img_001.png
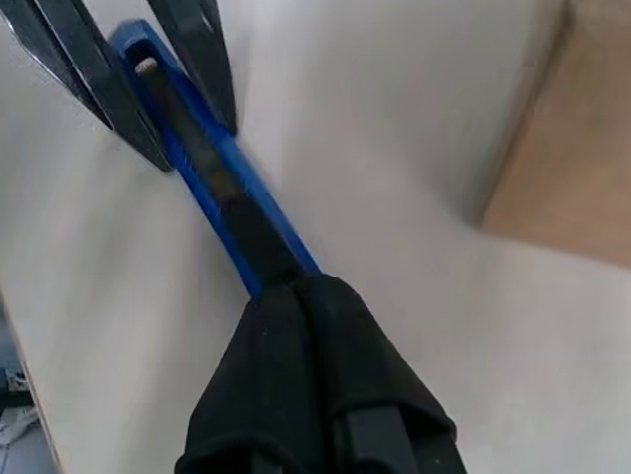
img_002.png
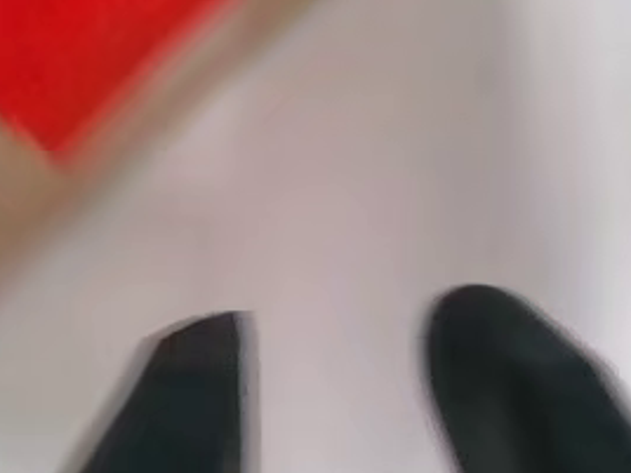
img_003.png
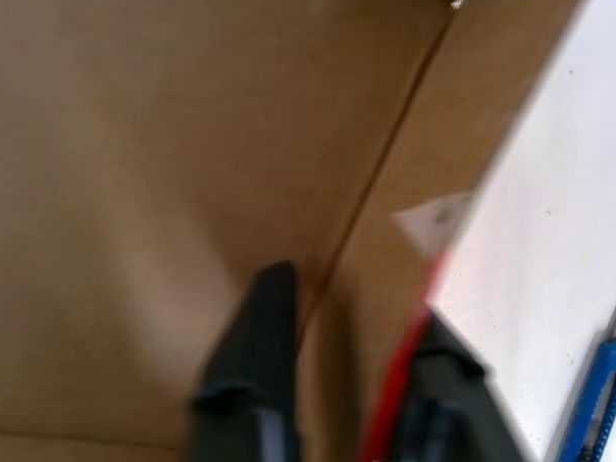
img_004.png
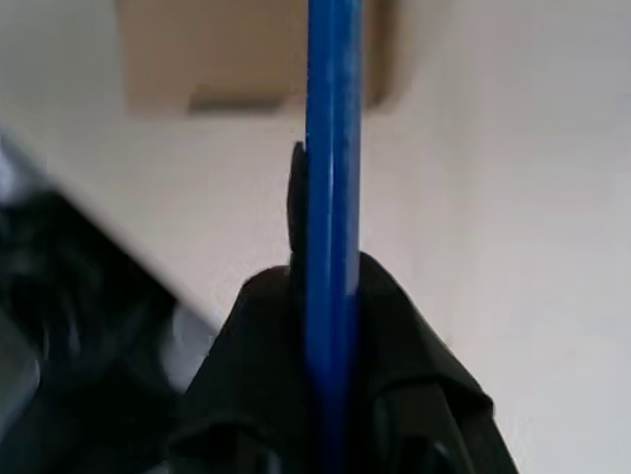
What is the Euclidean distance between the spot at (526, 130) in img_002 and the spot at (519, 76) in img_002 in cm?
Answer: 1.1 cm
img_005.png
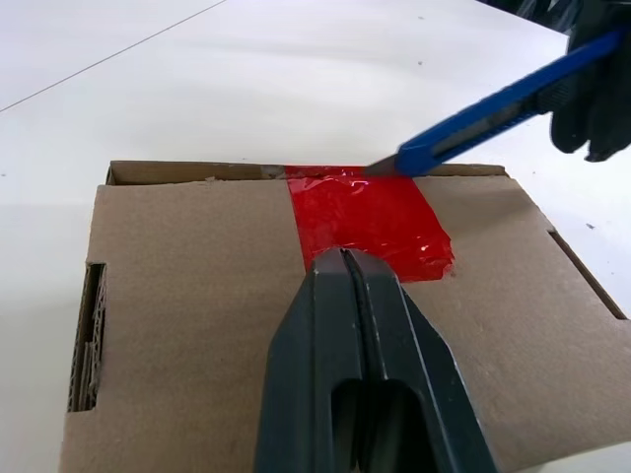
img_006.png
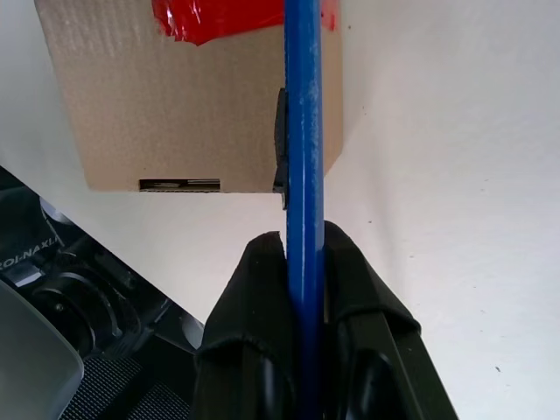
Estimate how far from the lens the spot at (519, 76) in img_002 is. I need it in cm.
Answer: 17.2 cm
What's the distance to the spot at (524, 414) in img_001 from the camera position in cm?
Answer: 9.7 cm
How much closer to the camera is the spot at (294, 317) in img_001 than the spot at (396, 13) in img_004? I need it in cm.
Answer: 10.8 cm
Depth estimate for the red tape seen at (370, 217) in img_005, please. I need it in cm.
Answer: 12.6 cm
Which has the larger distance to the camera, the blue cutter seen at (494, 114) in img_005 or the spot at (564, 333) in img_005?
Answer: the blue cutter seen at (494, 114) in img_005
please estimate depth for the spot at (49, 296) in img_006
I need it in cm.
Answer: 30.2 cm
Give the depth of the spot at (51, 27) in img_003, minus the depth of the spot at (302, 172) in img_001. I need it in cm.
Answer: -3.4 cm
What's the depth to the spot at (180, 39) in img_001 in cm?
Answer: 10.9 cm
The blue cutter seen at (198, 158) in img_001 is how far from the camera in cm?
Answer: 11.5 cm
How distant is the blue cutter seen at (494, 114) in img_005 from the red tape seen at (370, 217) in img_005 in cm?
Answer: 6.2 cm
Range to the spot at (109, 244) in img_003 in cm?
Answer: 10.3 cm
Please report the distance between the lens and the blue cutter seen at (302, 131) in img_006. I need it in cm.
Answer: 6.7 cm
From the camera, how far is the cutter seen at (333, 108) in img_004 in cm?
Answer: 6.7 cm
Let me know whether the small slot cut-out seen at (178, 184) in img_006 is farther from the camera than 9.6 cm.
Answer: yes
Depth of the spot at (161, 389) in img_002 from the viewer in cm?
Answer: 7.5 cm
